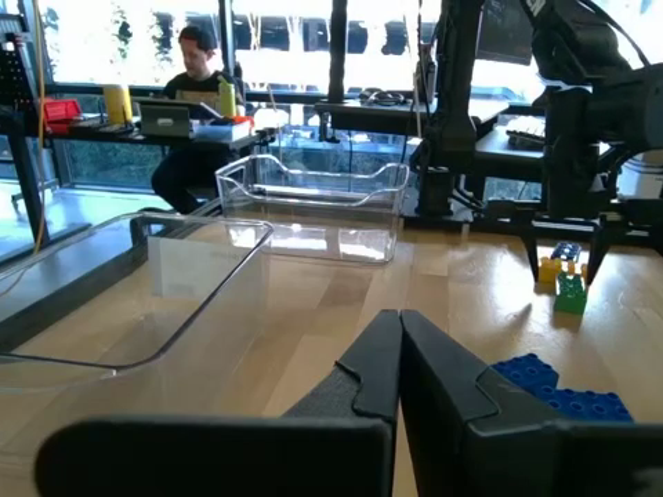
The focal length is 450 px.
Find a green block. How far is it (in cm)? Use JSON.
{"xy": [569, 303], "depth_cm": 51.9}
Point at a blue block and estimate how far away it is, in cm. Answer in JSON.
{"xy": [529, 373], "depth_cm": 36.5}
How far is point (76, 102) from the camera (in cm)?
227.3
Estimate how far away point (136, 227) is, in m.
0.63
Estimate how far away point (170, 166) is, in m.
2.63
